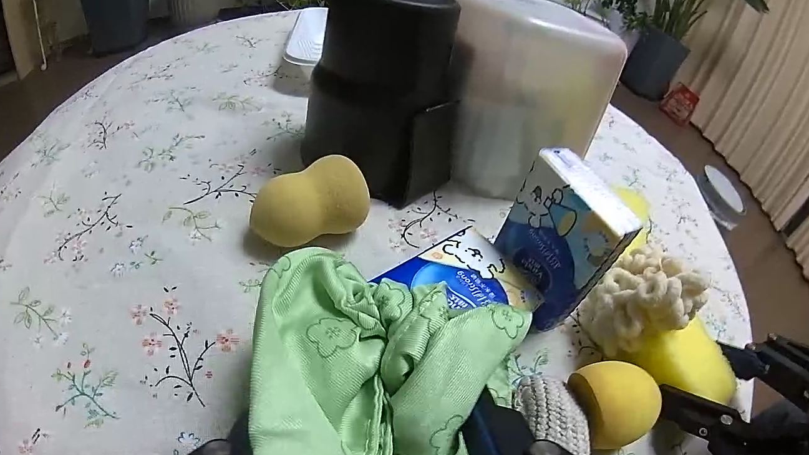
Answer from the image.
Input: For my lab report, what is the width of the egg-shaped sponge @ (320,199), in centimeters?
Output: 3.2 cm
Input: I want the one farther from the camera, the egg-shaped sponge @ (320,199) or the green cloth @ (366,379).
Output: the egg-shaped sponge
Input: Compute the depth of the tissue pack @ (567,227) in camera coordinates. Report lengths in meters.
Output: 0.143 m
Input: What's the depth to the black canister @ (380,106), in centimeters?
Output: 17.8 cm
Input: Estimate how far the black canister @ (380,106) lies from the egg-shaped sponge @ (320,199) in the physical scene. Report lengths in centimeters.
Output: 5.7 cm
